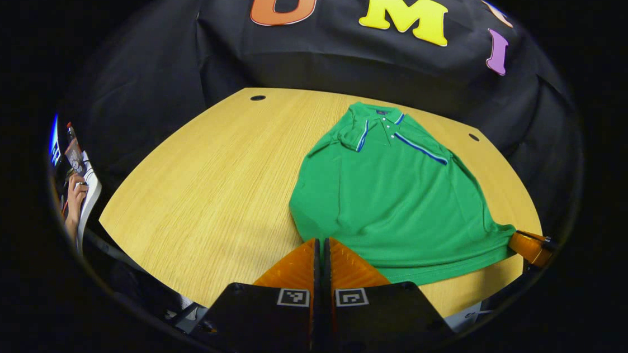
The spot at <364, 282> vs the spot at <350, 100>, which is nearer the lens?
The spot at <364, 282>.
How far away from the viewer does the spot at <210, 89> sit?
About 63.0 cm.
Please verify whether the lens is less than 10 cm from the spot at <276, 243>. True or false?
False.
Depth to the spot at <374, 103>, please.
About 56.9 cm.
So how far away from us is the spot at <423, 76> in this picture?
About 47.0 cm.
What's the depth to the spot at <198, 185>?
About 25.3 cm.
